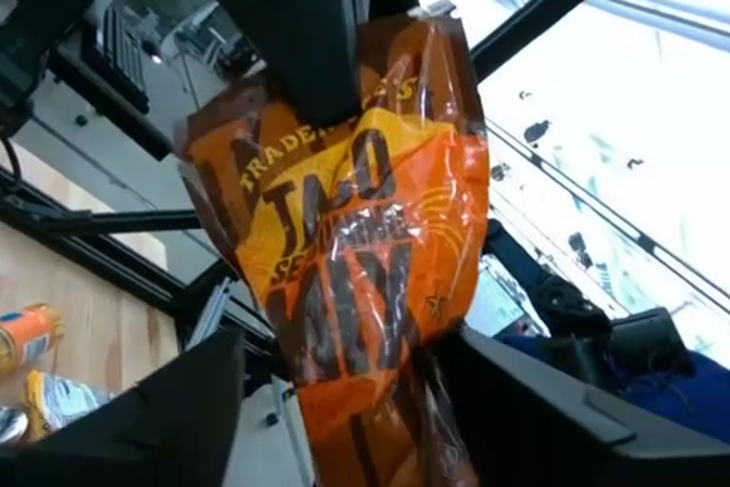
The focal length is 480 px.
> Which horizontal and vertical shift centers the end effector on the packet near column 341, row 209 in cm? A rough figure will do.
0 centimeters left, then 3 centimeters up
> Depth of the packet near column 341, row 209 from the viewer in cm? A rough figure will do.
10 centimeters
